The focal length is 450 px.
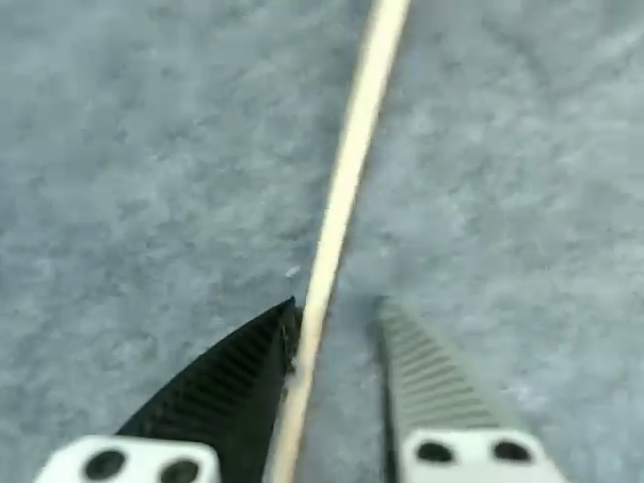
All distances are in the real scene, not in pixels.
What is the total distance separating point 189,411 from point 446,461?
0.05 m

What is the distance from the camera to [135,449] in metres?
0.07

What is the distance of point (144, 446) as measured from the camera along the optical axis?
75 mm

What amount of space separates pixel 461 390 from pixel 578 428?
0.265 feet

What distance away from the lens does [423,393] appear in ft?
0.30

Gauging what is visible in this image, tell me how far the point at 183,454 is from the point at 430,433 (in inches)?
1.61

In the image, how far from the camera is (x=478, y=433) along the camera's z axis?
0.08m

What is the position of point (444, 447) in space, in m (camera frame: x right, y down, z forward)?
(0.021, 0.034, 0.076)

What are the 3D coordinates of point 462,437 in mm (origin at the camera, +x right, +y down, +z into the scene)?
(24, 33, 78)

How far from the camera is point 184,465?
0.07 metres

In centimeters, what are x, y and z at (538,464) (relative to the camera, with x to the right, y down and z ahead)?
(3.4, 3.5, 7.2)

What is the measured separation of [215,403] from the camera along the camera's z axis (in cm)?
9.1

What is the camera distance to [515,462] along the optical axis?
0.240 ft

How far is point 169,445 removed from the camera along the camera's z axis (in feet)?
0.25

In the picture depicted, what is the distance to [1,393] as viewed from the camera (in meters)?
0.15

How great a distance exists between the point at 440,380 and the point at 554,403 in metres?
0.07
